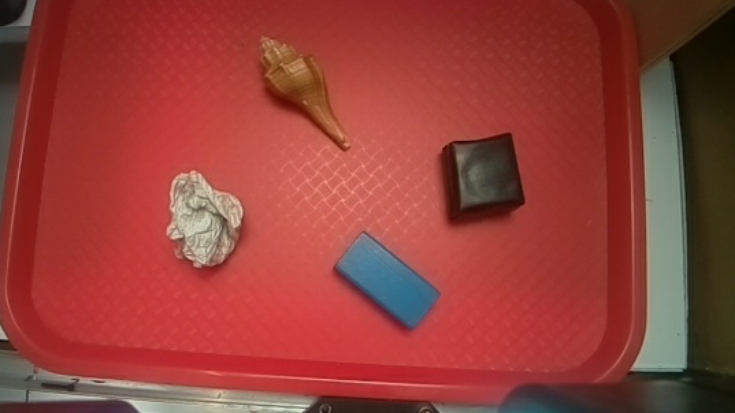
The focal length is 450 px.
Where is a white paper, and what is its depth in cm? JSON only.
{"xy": [205, 218], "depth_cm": 25.8}
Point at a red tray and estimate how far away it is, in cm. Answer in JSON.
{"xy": [59, 324], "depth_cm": 29.4}
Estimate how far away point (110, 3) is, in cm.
31.5
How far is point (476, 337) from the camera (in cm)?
28.4
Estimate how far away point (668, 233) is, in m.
0.289
